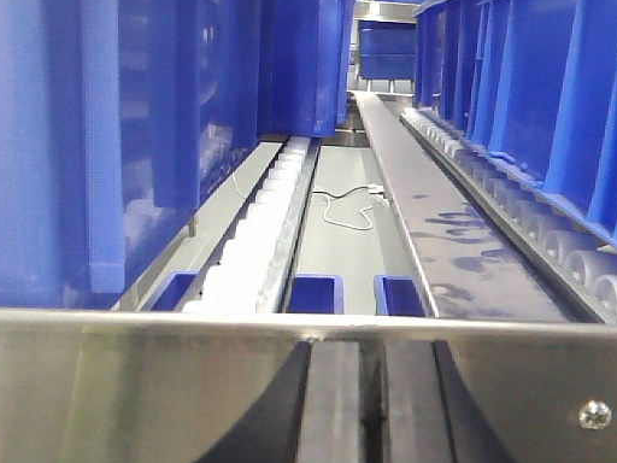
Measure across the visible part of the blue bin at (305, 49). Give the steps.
True size ~ 8.4 cm
Edge pixels: (268, 46), (349, 54)
Size in pixels = sqrt((349 - 268)**2 + (54 - 46)**2) = 81 px
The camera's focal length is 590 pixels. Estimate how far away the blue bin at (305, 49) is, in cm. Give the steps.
Depth = focal length * true size / size in pixels = 590 * 8.4 / 81 = 61.2 cm
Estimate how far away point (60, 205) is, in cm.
18.5
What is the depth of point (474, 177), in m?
0.48
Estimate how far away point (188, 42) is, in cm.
28.1
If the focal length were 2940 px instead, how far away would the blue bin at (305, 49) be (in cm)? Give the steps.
Depth = focal length * true size / size in pixels = 2940 * 8.4 / 81 = 304.9 cm
